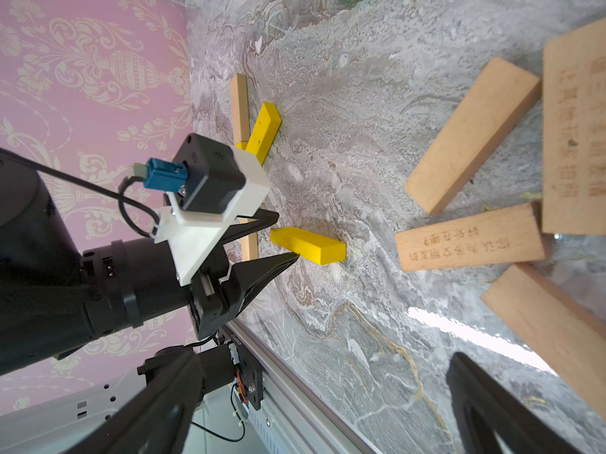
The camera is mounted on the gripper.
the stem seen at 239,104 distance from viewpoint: 0.37 m
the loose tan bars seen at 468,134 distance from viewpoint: 0.12 m
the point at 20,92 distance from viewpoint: 0.54 m
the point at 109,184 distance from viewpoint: 0.62 m
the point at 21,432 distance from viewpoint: 0.31 m
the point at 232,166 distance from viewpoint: 0.15 m
